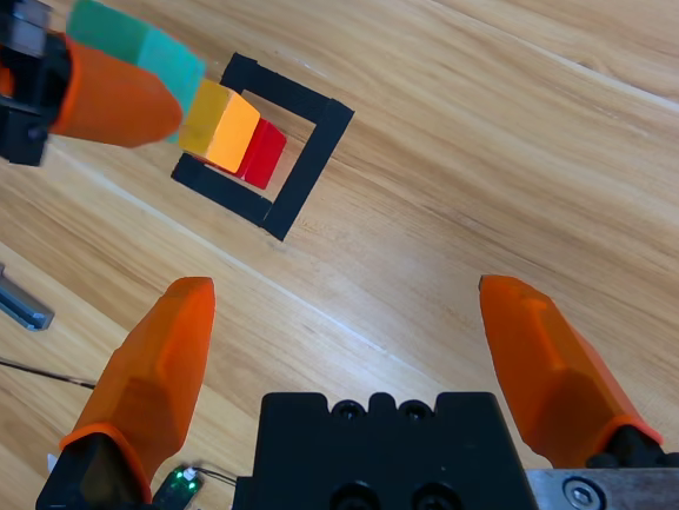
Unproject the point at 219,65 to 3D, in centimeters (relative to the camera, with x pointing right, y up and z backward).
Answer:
(-8.9, 14.0, -34.0)

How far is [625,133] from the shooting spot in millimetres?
284

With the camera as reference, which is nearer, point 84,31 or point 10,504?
point 84,31

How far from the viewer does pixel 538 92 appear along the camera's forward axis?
0.29m

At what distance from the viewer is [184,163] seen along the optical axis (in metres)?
0.34

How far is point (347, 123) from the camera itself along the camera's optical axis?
1.046ft

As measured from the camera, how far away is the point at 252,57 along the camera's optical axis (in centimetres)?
33.5

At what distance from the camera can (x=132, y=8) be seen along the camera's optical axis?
1.171 ft

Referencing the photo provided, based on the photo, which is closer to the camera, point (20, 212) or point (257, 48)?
point (257, 48)

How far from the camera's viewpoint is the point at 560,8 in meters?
0.29

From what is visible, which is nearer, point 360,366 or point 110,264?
point 360,366

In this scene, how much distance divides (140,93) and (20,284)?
0.29 m

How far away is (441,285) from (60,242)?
29.7 cm

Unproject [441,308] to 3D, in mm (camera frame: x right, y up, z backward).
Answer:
(66, -35, -301)

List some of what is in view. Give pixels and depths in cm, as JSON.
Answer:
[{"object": "metal rail", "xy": [0, 285], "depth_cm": 35.6}]

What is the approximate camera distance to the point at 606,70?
28.7 cm

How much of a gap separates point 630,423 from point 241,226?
0.916ft

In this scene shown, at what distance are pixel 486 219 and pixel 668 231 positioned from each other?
0.10 metres
